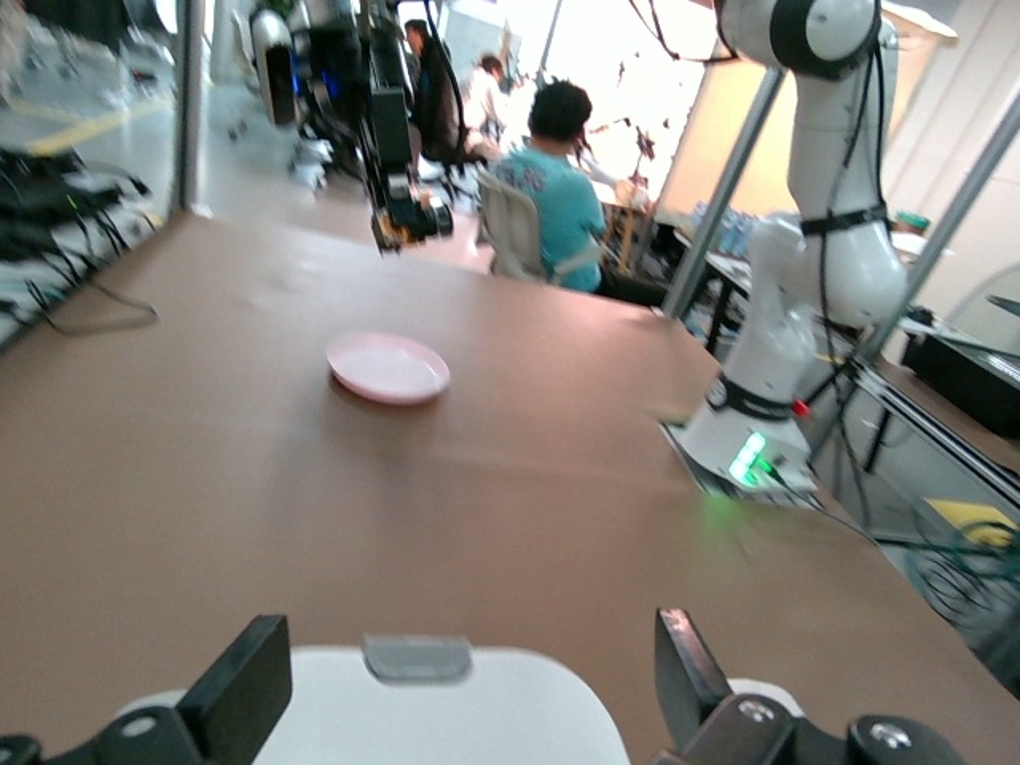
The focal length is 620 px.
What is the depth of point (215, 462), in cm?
70.0
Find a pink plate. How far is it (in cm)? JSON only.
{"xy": [388, 367], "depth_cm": 98.1}
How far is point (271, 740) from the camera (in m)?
0.31
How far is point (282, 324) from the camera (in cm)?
103.6
